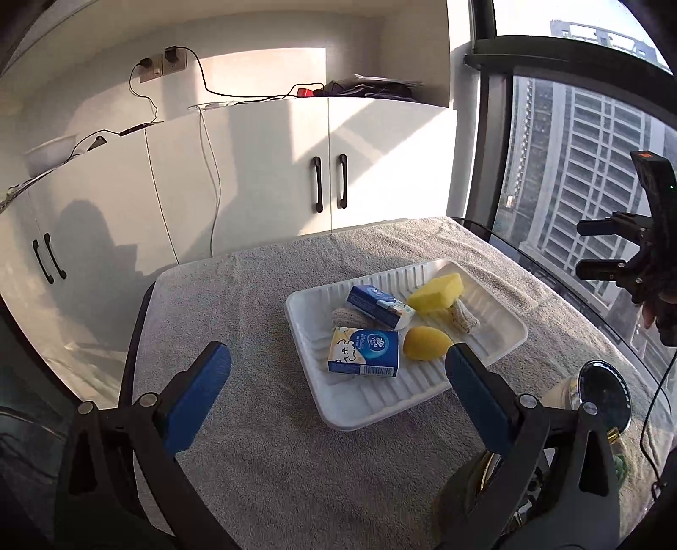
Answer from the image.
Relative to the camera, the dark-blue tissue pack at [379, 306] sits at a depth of 303 millimeters.
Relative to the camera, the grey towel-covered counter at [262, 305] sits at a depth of 369 millimeters.
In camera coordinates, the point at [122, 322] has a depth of 533 millimeters.
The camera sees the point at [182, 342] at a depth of 302 millimeters.
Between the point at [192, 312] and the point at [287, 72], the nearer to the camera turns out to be the point at [192, 312].
